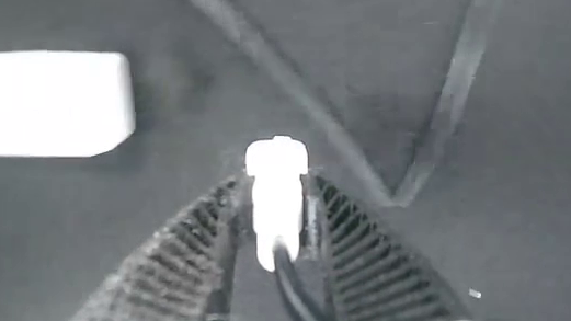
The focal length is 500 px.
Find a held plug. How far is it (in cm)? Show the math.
Location: (275, 172)
Opposite edges: (253, 205), (303, 201)
Span in pixels = √((303 − 253)² + (205 − 201)²) = 50 px
True span ≈ 1.2 cm
Depth = focal length × true span / span in pixels = 500 × 1.2 / 50 = 12.0 cm
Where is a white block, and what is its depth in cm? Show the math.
Location: (42, 103)
Opposite edges: (47, 50), (47, 157)
Span in pixels = 157 − 50 = 107 px
True span ≈ 3.5 cm
Depth = focal length × true span / span in pixels = 500 × 3.5 / 107 = 16.4 cm
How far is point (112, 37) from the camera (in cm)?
16.4
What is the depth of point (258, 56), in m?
0.167
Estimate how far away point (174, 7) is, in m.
0.162
